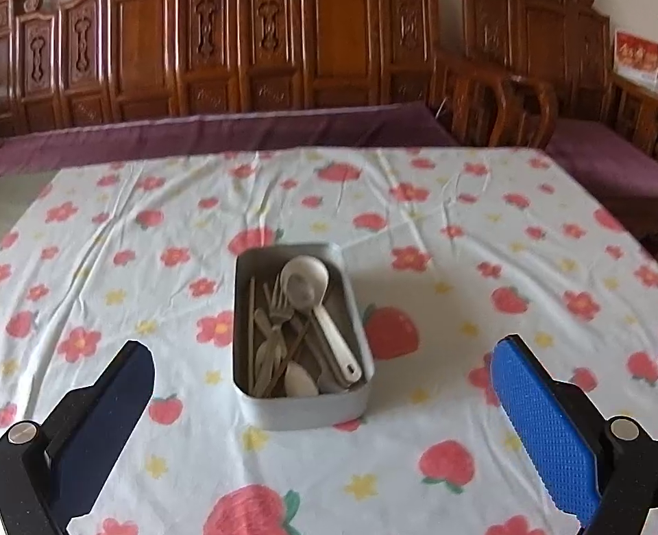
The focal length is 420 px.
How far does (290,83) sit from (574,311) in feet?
3.861

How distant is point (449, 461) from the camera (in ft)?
1.100

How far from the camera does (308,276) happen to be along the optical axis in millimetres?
485

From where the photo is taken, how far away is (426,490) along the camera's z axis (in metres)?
0.316

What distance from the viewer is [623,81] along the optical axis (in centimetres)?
125.9

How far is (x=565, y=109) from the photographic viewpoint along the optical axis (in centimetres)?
139.9

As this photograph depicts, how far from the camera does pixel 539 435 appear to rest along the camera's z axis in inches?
3.41

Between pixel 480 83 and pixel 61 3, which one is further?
pixel 61 3

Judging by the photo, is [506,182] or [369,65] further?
[369,65]

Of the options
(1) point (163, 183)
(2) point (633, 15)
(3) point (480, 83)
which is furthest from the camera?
(2) point (633, 15)

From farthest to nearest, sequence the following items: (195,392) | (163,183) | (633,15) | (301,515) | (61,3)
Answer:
(633,15)
(61,3)
(163,183)
(195,392)
(301,515)

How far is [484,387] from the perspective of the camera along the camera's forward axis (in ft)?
1.299

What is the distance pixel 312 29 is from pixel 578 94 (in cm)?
108.0

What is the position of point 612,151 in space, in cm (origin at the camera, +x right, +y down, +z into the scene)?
(93.7, -35.6, 112.2)

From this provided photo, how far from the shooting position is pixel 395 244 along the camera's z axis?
0.582 metres

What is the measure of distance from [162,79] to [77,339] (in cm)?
115.6

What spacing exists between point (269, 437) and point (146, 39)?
4.566ft

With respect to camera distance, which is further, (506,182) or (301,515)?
(506,182)

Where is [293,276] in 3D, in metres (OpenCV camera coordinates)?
(-0.041, 0.010, 0.478)

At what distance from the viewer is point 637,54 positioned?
1291 millimetres

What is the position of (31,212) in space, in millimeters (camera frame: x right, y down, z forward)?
(-552, -87, 636)

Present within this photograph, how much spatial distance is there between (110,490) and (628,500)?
0.377 meters

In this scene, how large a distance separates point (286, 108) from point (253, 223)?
2.899 feet
